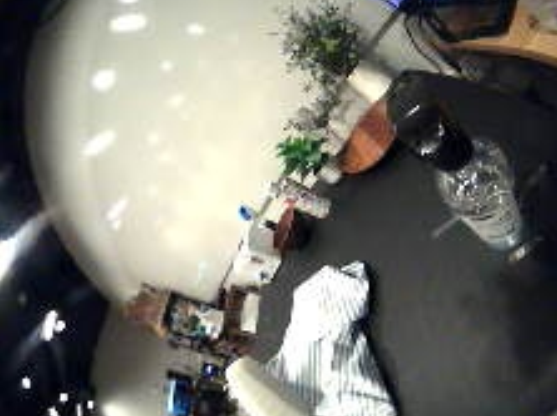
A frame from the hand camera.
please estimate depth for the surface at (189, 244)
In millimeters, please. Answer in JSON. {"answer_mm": 1406}
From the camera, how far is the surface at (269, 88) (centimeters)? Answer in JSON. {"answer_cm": 67.1}
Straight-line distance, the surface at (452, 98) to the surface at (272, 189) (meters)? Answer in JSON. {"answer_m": 0.659}
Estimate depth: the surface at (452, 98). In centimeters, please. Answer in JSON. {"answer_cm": 25.0}
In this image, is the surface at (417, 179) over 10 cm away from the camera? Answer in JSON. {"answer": true}
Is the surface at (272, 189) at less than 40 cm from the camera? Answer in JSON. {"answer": false}
